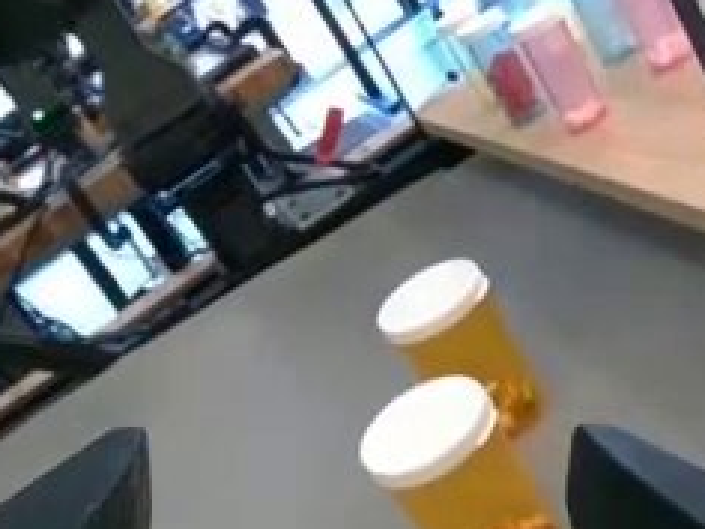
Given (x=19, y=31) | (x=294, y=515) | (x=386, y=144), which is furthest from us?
(x=386, y=144)

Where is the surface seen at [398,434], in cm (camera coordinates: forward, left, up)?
(32.0, -1.5, -5.6)

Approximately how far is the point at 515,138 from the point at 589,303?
0.451 feet

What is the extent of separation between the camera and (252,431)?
55.3 cm

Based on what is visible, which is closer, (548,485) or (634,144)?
(548,485)

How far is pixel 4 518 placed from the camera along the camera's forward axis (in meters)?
0.079

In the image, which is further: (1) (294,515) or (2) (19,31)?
(1) (294,515)

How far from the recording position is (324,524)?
430 mm

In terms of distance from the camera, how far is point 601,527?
0.317 ft

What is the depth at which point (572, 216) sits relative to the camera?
0.552 m

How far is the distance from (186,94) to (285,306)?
0.164 metres

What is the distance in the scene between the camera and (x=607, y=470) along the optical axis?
9.5 cm

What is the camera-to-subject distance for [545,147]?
52.5 centimetres

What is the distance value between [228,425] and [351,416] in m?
0.111

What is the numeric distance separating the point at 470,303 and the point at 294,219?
0.401m

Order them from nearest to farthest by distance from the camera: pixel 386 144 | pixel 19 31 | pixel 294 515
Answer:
pixel 19 31
pixel 294 515
pixel 386 144

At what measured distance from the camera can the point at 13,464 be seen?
0.692 meters

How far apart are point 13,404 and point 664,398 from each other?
60.4 cm

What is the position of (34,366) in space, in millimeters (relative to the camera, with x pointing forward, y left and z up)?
(787, 266, -85)

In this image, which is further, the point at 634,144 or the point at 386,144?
the point at 386,144

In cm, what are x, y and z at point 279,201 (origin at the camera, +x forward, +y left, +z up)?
(76.8, 6.0, 4.9)

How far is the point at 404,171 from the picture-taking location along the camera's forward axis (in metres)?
0.753

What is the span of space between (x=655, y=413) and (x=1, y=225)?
1607 millimetres
